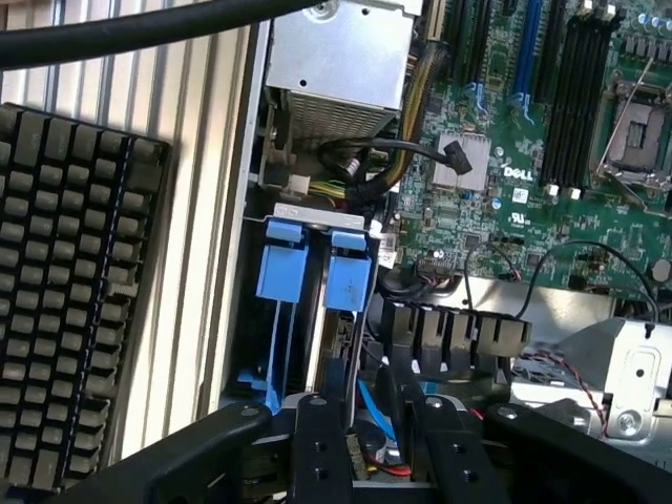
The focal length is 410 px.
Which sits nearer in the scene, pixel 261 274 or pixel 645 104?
pixel 261 274

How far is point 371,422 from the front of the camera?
10.08 inches

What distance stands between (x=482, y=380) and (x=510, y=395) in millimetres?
25

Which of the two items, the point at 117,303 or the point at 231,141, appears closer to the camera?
the point at 117,303

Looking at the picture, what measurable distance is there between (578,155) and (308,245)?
0.278 m

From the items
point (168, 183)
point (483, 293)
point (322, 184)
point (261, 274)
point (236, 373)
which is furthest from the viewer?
point (483, 293)

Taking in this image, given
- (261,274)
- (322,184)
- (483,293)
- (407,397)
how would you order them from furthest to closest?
1. (483,293)
2. (322,184)
3. (261,274)
4. (407,397)

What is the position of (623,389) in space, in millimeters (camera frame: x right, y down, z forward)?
(206, 95, 293)

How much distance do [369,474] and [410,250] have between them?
19.2cm

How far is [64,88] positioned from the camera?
329mm

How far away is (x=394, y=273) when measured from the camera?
352 millimetres

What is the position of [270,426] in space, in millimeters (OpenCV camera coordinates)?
(-17, 43, 105)

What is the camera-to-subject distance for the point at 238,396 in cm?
24.2

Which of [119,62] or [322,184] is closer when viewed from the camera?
[322,184]

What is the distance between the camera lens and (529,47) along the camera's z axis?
1.105ft

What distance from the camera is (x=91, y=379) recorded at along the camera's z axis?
319 millimetres

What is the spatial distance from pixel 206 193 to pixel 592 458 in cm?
32.3

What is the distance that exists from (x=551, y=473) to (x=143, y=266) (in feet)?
1.046

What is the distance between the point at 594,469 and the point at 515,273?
280 mm

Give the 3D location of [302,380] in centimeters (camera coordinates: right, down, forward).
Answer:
(-1.8, 6.8, 22.8)

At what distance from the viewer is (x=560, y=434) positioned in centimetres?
9.5

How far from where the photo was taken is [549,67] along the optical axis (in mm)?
342

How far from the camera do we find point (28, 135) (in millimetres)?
300
